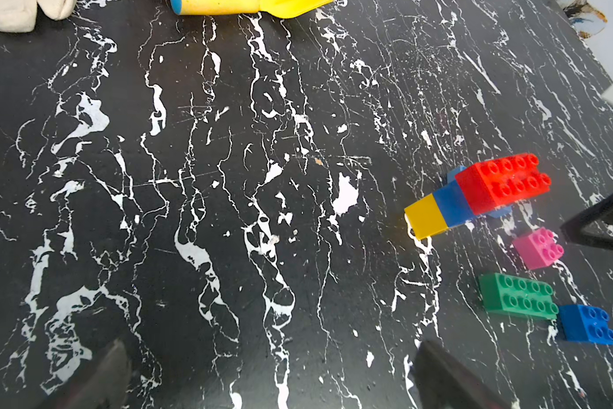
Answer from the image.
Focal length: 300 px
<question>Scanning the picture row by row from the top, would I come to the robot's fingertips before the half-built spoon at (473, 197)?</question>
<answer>No.</answer>
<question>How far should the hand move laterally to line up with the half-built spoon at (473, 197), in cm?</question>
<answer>Best guess: 14.7 centimetres right.</answer>
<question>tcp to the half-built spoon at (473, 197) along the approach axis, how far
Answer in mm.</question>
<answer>The half-built spoon at (473, 197) is 130 millimetres ahead.</answer>
